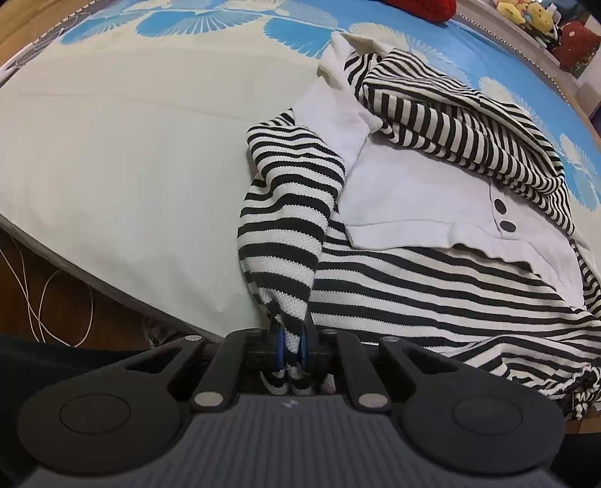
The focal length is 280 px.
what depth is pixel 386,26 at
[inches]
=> 18.2 in
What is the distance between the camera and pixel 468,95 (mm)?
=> 258 mm
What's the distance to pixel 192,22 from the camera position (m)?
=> 0.371 m
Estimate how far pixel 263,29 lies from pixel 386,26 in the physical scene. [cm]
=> 31.8 cm
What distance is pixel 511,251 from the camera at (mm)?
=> 215 mm
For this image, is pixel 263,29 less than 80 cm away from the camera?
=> yes
